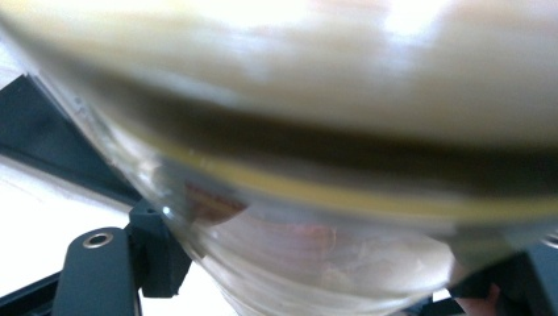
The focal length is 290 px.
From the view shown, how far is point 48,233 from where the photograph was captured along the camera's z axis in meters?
0.200

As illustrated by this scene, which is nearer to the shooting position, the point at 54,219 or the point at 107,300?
the point at 107,300

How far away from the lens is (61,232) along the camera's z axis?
0.200 m

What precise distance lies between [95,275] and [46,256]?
0.191 metres

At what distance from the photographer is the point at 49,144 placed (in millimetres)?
230

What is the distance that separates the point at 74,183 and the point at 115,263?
0.688 feet

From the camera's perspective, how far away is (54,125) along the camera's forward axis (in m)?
0.242

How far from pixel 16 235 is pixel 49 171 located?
0.167 feet

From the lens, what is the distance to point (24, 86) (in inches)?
10.52

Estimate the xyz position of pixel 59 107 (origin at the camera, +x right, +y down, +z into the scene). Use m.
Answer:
(-0.193, -0.045, 0.251)

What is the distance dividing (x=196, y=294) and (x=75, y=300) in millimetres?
150

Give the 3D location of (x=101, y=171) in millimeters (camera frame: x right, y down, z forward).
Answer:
(-135, 10, 217)

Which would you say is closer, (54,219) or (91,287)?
(91,287)

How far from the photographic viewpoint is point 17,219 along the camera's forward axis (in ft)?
0.673

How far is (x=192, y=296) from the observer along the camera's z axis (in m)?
0.181

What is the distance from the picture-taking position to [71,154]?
0.224 meters
